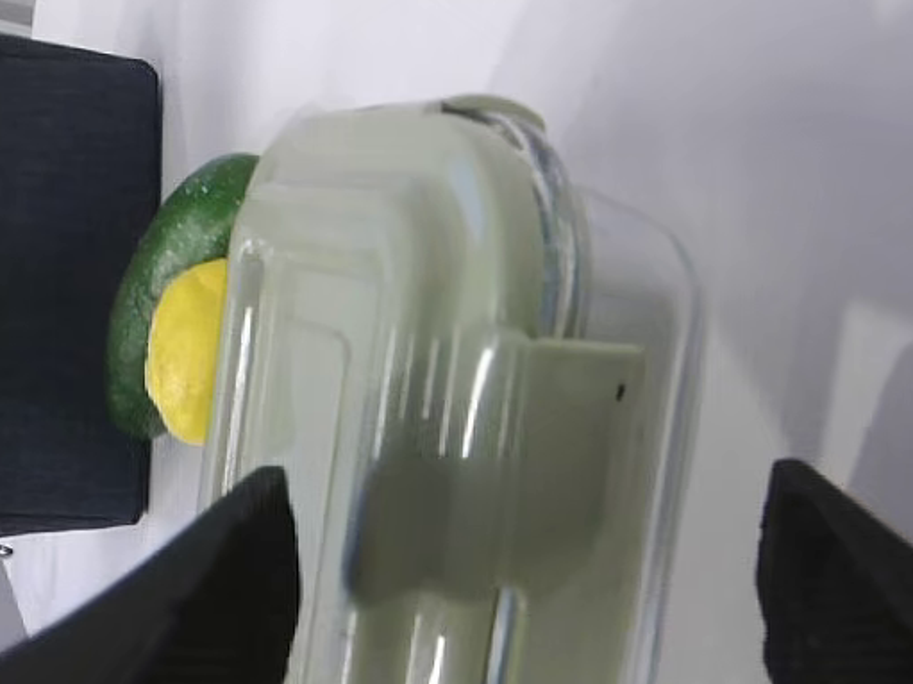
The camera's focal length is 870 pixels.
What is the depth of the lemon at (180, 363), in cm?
28.3
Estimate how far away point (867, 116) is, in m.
0.137
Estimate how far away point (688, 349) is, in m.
0.164
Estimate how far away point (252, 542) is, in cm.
10.2
